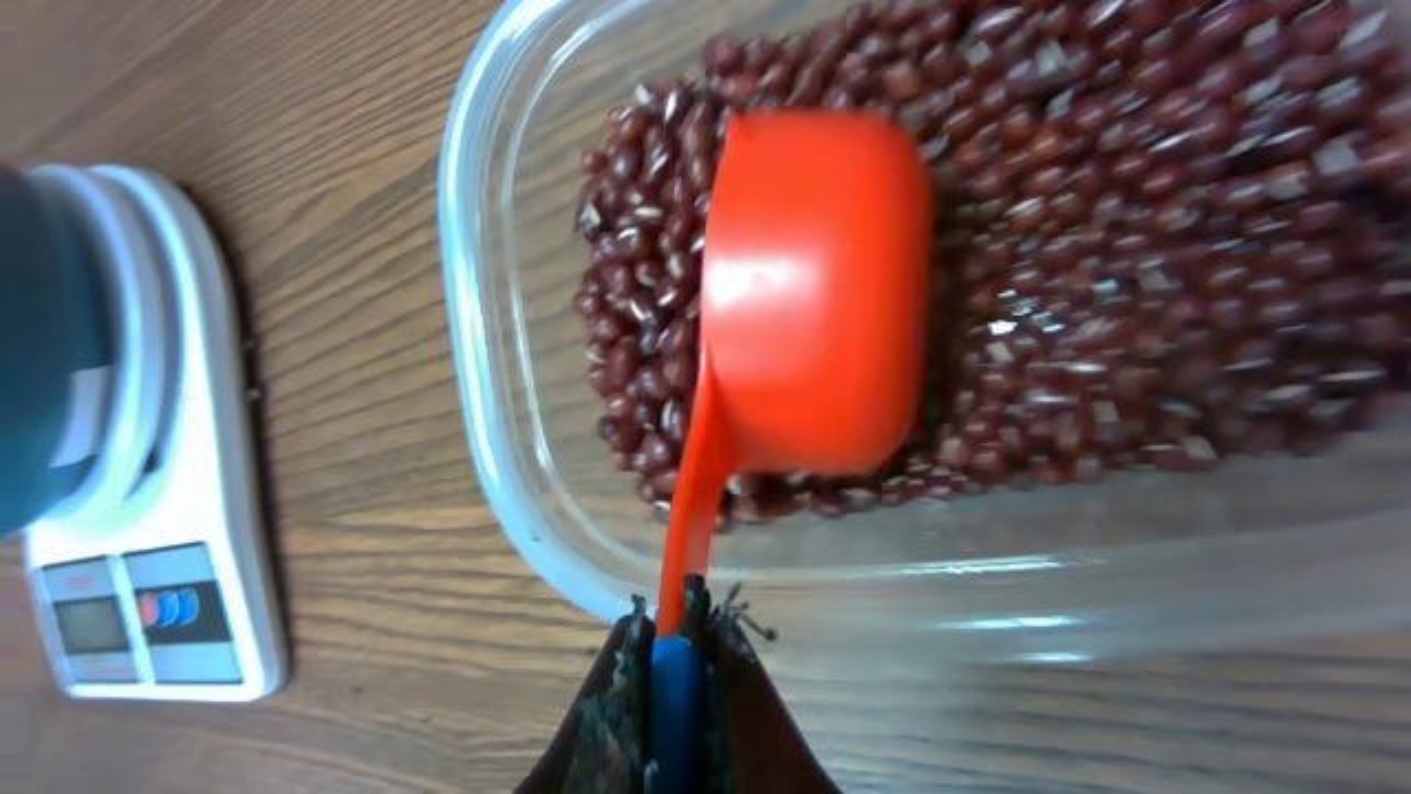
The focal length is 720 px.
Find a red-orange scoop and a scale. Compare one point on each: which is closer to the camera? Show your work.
Red-orange scoop: at (821, 201), depth ≈ 10.0 cm
Scale: at (144, 550), depth ≈ 28.1 cm
Compare the depths: 10.0 < 28.1
Answer: red-orange scoop
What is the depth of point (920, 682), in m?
0.16
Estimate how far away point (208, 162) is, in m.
0.30
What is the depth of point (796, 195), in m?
0.10
